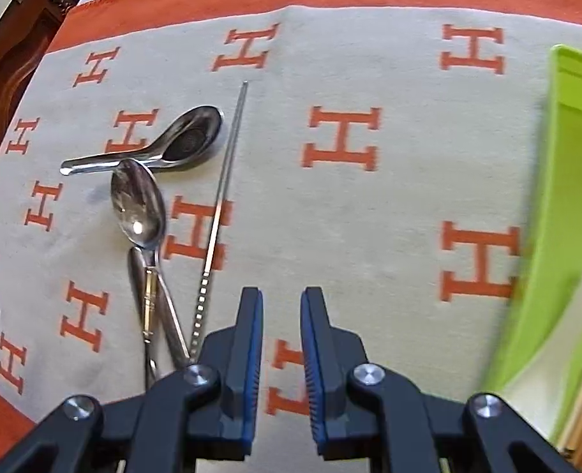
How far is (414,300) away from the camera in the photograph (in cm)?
20.1

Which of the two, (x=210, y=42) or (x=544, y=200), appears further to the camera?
(x=210, y=42)

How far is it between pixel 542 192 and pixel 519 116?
0.078 metres

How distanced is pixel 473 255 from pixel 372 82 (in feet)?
0.425

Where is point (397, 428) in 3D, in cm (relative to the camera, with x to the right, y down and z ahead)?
(2.0, 3.7, 6.6)

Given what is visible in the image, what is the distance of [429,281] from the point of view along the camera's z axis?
201mm

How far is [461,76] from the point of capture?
22.5 centimetres

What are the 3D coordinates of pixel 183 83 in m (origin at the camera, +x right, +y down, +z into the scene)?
(-0.087, -0.122, 0.288)

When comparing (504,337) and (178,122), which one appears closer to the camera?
(504,337)

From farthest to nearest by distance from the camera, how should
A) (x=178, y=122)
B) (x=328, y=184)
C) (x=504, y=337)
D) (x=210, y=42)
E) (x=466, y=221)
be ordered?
(x=210, y=42) > (x=178, y=122) > (x=328, y=184) > (x=466, y=221) > (x=504, y=337)

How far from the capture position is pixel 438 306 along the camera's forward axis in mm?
196

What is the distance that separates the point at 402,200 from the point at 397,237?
0.86 inches

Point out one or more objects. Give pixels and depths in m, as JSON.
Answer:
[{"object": "green tray", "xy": [566, 205], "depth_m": 0.185}, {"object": "H-pattern cloth", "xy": [374, 192], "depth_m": 0.222}]

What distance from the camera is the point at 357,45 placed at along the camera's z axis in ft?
0.830

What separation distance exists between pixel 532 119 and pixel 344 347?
202 millimetres

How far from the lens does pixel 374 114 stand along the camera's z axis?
9.26 inches

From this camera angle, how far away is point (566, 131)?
0.636ft

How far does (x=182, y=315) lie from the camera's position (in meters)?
0.236
